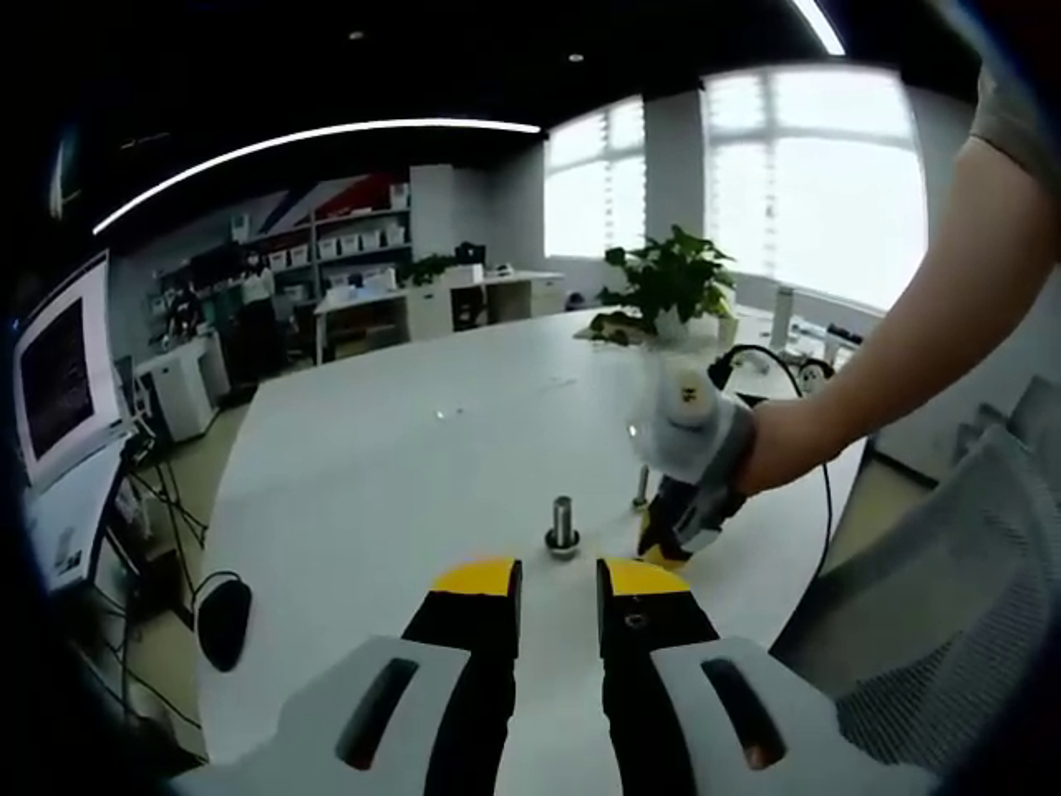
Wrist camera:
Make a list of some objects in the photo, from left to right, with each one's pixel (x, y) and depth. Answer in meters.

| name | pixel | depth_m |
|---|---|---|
| white desk | [347, 488] | 0.421 |
| green potted plant | [425, 271] | 3.145 |
| white desk | [523, 294] | 3.418 |
| metal bolt | [561, 539] | 0.324 |
| green potted plant | [680, 277] | 0.943 |

